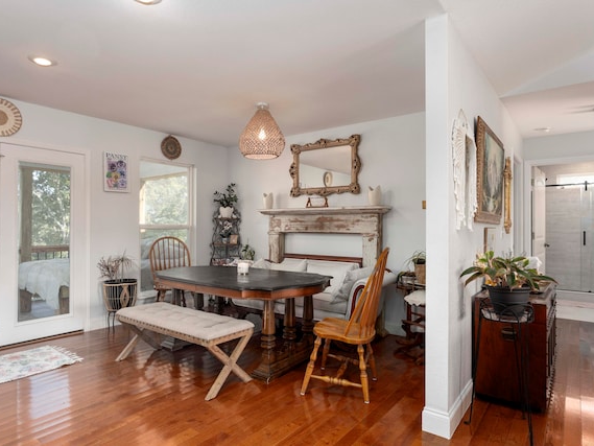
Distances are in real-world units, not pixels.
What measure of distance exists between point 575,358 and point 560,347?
0.34 metres

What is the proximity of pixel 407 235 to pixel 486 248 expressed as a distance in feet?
3.81

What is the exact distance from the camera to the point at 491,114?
10.2 feet

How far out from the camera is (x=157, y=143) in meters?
4.83

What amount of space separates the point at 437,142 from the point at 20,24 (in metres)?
2.53

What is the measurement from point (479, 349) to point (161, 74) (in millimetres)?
3075

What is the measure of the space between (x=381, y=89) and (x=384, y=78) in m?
0.25

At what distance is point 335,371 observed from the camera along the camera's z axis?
3.02 meters

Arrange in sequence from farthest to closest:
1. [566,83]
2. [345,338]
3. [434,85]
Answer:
[566,83] > [345,338] > [434,85]

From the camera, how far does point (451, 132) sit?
2161mm

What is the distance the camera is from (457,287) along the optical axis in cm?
230

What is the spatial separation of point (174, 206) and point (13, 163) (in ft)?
6.34

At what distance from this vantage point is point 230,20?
2.18 m

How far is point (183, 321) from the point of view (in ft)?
9.23

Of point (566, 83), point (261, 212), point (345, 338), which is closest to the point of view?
point (345, 338)

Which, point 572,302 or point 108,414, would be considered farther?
point 572,302

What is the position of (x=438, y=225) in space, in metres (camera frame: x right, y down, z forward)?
(0.78, 0.01, 2.13)

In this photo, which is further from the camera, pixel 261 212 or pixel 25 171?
pixel 261 212

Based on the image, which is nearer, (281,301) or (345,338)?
(345,338)

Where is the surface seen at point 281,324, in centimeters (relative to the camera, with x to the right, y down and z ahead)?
(-18, 115, 433)

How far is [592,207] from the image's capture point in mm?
6449

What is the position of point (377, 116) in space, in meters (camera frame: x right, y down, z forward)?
(0.88, -1.17, 4.21)

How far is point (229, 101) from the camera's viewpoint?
12.0 feet
